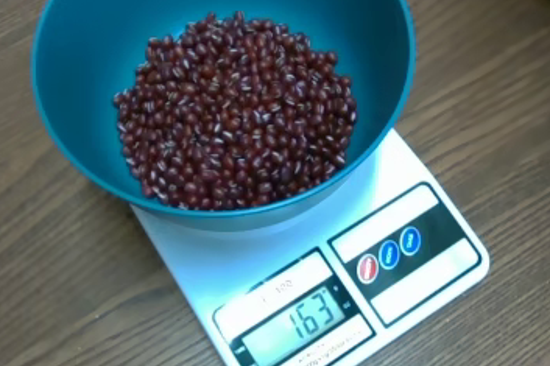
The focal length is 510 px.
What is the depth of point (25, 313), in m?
0.285
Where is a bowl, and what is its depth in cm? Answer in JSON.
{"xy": [122, 2], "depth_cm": 26.2}
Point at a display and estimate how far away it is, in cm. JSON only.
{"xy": [312, 316], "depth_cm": 26.5}
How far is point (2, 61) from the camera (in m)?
0.344
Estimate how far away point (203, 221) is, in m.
0.207
